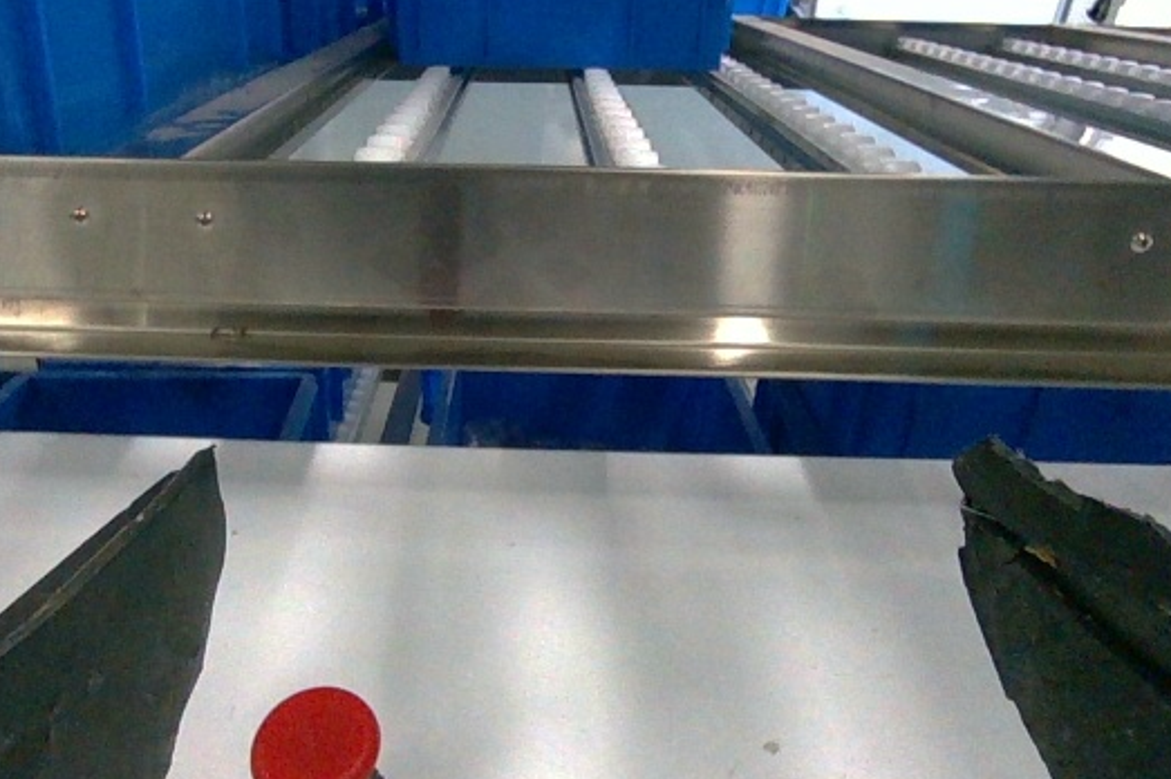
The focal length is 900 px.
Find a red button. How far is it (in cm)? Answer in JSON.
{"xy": [316, 753], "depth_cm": 25.5}
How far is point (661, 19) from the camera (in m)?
0.861
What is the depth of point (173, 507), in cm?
8.8
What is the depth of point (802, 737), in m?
0.347
